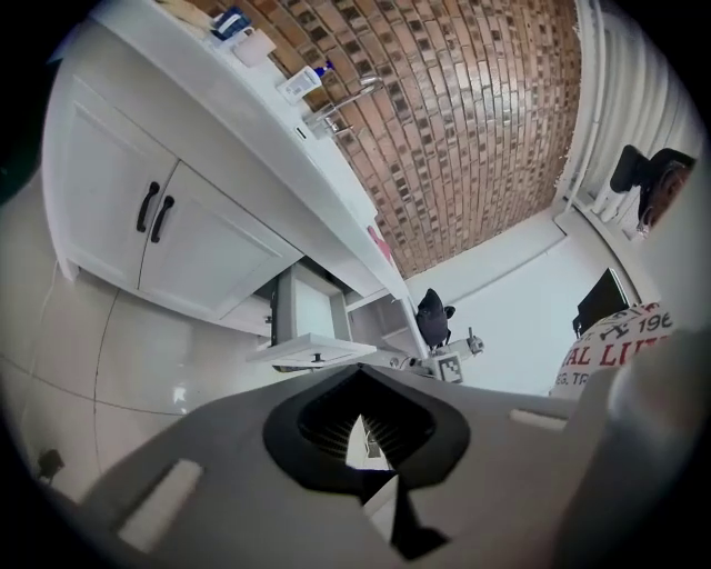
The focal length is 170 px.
Q: distance from camera to the spot at pixel [288, 153] (centimeters)?
A: In this image, the depth of the spot at pixel [288, 153] is roughly 17.7 cm.
Q: Which one is closer to the lens, the spot at pixel [503, 227] or the spot at pixel [357, 159], in this image?
A: Looking at the spot at pixel [503, 227] and the spot at pixel [357, 159], the camera sits closer to the spot at pixel [357, 159].
Q: Would the spot at pixel [439, 168] be more than 40 cm from the camera in this shot?
A: yes
